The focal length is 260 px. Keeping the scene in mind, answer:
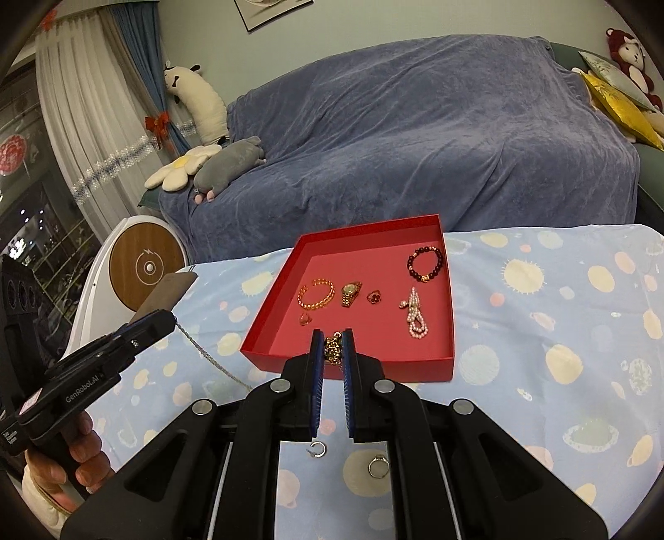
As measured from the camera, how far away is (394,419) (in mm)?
60

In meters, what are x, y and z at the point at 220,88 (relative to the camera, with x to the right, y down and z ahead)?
(-0.817, -1.327, 1.389)

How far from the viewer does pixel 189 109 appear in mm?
1426

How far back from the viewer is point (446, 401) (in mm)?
208

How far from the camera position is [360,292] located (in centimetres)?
36.4

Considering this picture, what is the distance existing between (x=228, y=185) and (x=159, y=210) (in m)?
0.428

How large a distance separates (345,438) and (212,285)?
1.415 feet

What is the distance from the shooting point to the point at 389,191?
78.0 centimetres

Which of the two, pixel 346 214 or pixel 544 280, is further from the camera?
pixel 346 214

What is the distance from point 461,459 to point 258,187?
42.40 inches

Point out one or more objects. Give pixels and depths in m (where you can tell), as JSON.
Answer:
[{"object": "silver ring", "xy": [378, 465]}, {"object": "bunched gold chain", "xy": [333, 348]}, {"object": "hoop earring", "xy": [318, 450]}, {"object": "red tray", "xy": [266, 355], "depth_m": 0.269}]

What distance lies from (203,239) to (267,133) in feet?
2.379

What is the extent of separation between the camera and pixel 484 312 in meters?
0.262

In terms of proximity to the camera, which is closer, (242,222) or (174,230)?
(242,222)

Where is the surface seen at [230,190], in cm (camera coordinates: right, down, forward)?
(-47.4, -36.9, 109.2)

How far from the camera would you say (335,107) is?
3.426ft

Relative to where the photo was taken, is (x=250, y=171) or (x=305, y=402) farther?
(x=250, y=171)

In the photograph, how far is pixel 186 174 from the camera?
1.143m
